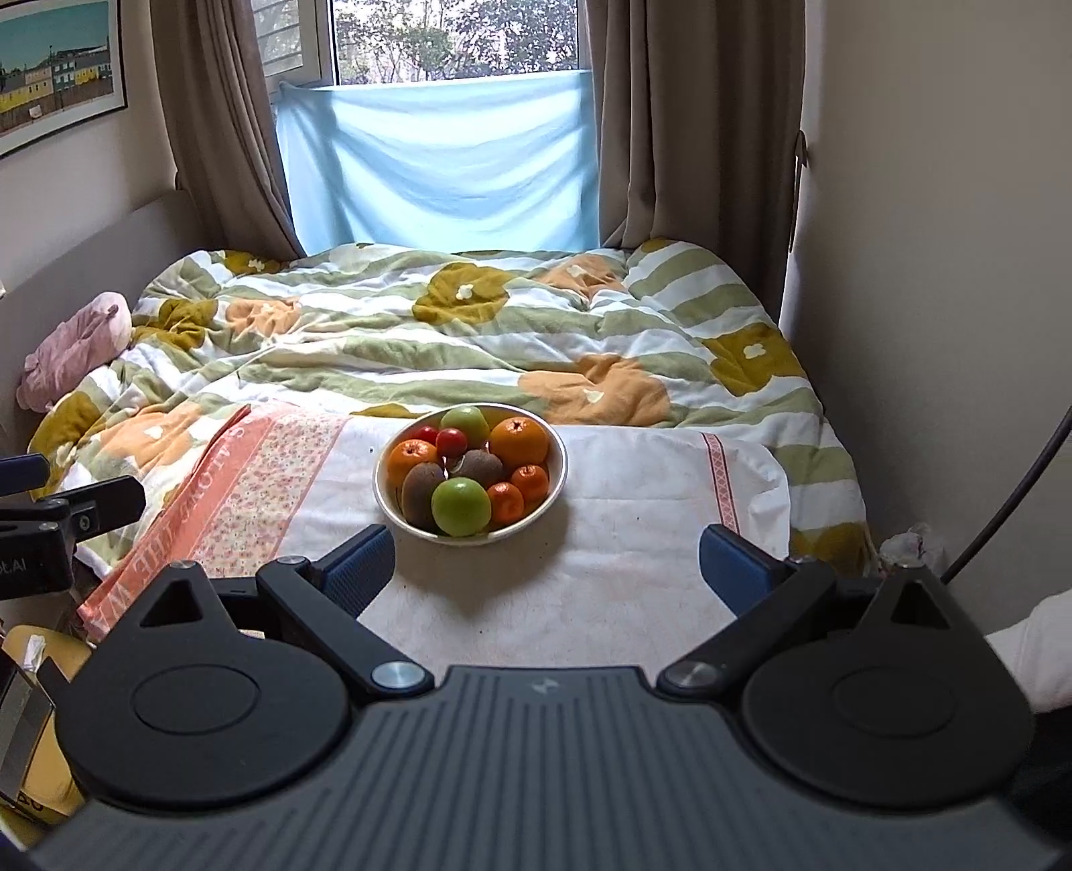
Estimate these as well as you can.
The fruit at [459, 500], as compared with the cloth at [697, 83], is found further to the left in the image.
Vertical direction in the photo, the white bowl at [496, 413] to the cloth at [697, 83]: up.
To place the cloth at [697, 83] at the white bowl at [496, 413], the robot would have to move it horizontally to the left in the image.
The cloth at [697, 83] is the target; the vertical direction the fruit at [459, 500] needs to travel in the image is up.
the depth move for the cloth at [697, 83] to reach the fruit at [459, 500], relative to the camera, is closer
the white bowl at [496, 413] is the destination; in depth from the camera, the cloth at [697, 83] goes closer
